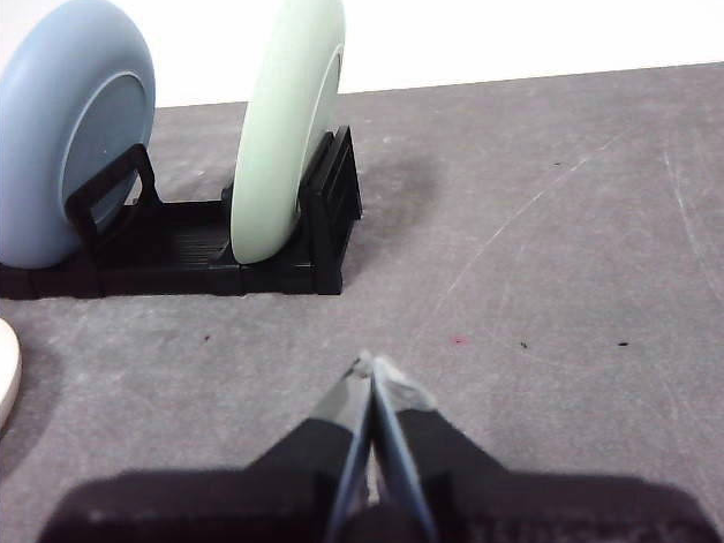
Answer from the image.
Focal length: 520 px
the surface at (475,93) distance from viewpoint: 68 centimetres
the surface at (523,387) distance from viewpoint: 27 centimetres
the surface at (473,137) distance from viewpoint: 56 centimetres
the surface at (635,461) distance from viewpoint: 23 centimetres
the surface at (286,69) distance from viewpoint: 26 centimetres
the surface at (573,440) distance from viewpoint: 24 centimetres
